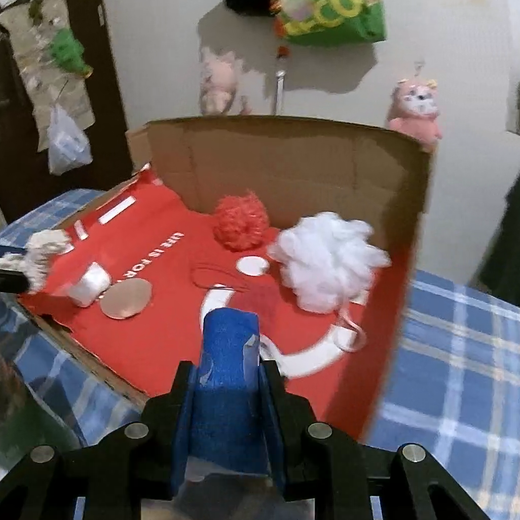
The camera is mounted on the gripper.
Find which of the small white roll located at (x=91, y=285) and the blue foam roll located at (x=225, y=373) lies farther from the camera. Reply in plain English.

The small white roll is further away.

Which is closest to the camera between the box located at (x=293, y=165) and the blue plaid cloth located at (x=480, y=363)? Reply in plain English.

The blue plaid cloth is closer to the camera.

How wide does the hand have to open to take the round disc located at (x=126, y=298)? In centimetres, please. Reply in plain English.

About 5.8 centimeters across.

